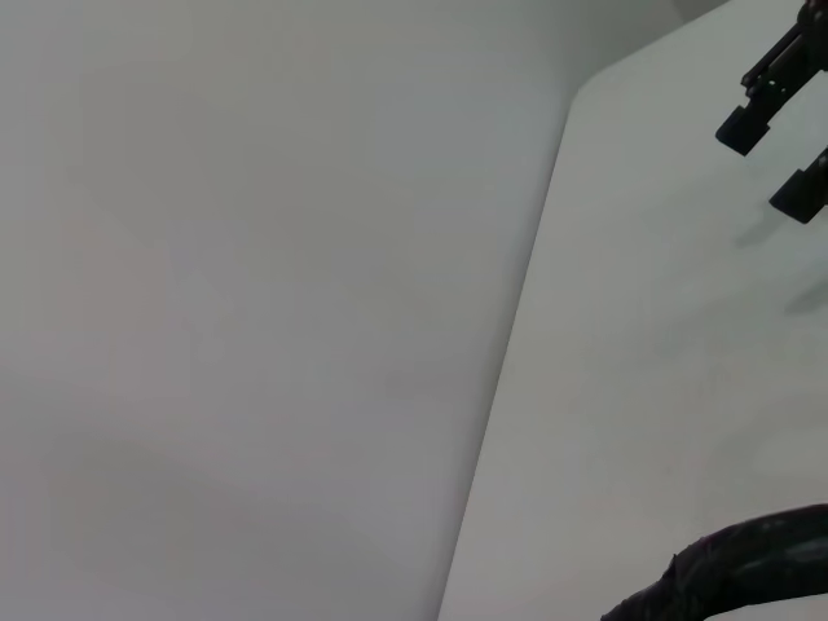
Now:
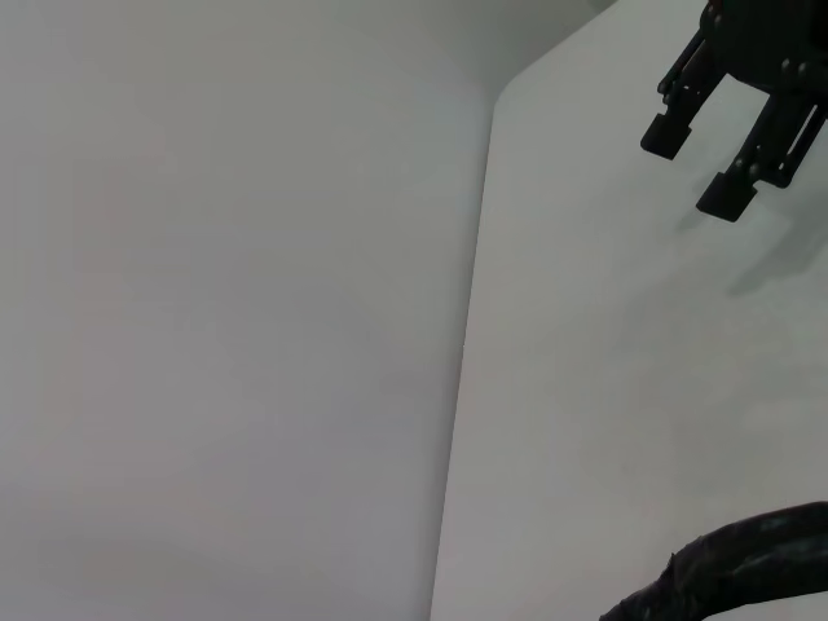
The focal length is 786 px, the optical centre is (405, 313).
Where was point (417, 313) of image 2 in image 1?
[456, 283]
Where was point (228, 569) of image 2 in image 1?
[242, 500]
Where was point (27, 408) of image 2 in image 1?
[72, 308]
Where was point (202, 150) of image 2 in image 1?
[271, 86]
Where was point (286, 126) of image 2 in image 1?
[355, 76]
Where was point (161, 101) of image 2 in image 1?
[237, 30]
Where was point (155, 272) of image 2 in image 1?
[211, 197]
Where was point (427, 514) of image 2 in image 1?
[440, 481]
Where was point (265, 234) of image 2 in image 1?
[321, 179]
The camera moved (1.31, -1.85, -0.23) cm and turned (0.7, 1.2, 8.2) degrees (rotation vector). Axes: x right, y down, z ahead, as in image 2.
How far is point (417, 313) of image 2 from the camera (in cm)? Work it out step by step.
Match in image 1: (456, 283)
Lens distortion: small
Corrected for the turn = (456, 283) rotated by (-0.7, -1.2, -8.2) degrees = (435, 287)
Shift in y = 287 − 313 = -26 px
Pixels from centre = 287 − 313 = -26 px
Depth = (focal length × move down − pixels from centre × move ahead) / shift = (786 × (-1.85) − (-26) × (-0.23)) / (-26) = (-1454.1 − 5.98) / (-26) = -1460.08 / (-26) = 56.2 cm
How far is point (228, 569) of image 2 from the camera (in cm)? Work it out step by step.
Match in image 1: (242, 500)
Lens distortion: small
Corrected for the turn = (242, 500) rotated by (-0.7, -1.2, -8.2) degrees = (254, 534)
Shift in y = 534 − 569 = -35 px
Pixels from centre = 534 − 313 = 221 px
Depth = (focal length × move down − pixels from centre × move ahead) / shift = (786 × (-1.85) − 221 × (-0.23)) / (-35) = (-1454.1 − (-50.83)) / (-35) = -1403.27 / (-35) = 40.1 cm
